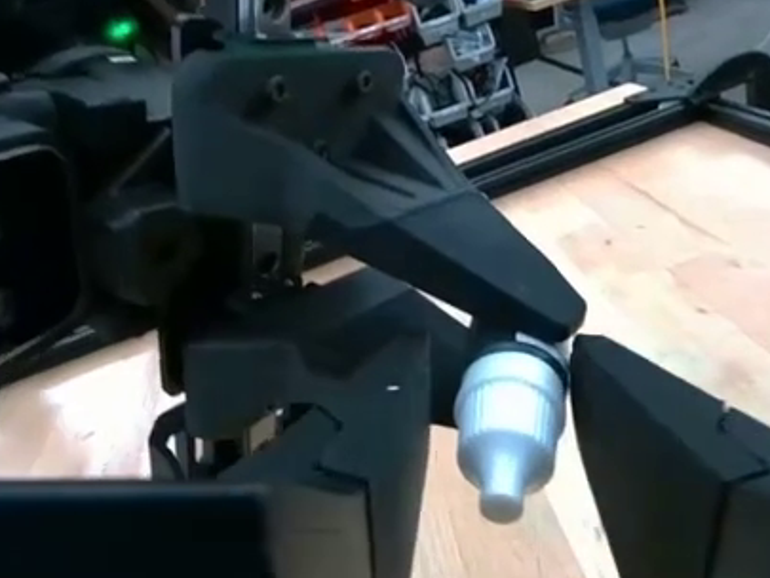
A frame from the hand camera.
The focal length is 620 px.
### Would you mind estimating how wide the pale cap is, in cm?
about 1.6 centimetres

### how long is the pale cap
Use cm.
about 2.8 centimetres

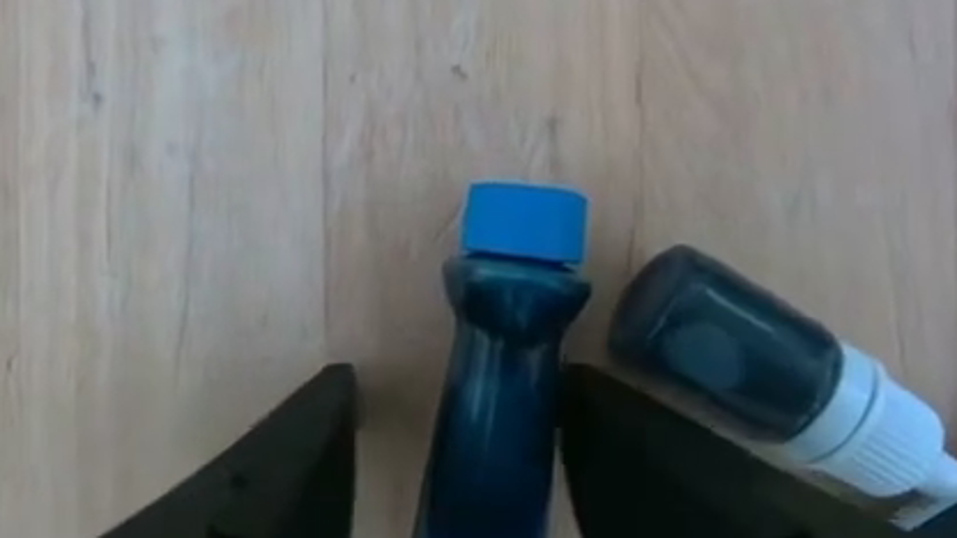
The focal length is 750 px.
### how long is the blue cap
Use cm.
about 1.4 centimetres

